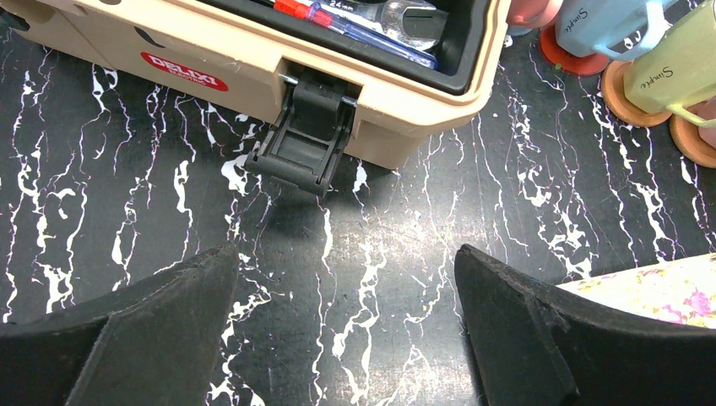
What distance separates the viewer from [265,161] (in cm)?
21.5

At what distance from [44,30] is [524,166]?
0.479 meters

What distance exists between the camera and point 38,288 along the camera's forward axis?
1.077 feet

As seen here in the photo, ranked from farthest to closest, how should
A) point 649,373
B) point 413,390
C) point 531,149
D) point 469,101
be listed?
point 531,149 → point 413,390 → point 469,101 → point 649,373

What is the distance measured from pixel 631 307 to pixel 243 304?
0.386 m

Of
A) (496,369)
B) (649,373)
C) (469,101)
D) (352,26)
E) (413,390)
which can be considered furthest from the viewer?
(413,390)

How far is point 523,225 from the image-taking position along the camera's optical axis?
0.379 meters

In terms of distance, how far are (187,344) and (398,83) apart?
0.548ft

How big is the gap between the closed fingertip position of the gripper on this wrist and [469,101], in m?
0.119

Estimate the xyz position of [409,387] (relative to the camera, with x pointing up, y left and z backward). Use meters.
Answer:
(-0.168, -0.054, -0.337)

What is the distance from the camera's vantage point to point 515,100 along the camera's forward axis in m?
0.410

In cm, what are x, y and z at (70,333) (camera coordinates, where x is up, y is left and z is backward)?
(-2.1, 4.7, -6.0)

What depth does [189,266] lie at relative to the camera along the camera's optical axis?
0.113 metres

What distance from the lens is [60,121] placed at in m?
0.361

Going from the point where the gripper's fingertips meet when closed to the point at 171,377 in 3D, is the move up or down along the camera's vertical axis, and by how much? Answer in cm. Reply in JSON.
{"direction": "down", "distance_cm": 2.7}

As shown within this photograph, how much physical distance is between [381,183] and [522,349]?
0.952 ft

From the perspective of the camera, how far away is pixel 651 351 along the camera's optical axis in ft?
0.176

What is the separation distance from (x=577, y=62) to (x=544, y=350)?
453 millimetres

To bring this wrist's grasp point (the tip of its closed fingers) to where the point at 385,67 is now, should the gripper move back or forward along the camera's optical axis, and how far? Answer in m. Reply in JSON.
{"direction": "forward", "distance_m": 0.063}

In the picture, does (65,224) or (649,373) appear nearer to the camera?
(649,373)

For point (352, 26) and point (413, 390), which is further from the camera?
point (413, 390)

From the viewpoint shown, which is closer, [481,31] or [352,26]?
[481,31]

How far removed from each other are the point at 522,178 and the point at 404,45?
0.711ft

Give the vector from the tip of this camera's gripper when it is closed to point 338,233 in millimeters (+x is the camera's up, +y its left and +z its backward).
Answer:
(-9, 11, -212)

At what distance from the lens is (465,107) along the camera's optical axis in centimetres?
20.7

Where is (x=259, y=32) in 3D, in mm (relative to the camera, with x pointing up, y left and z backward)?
(99, 53, -208)

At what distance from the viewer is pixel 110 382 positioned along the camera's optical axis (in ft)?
0.228
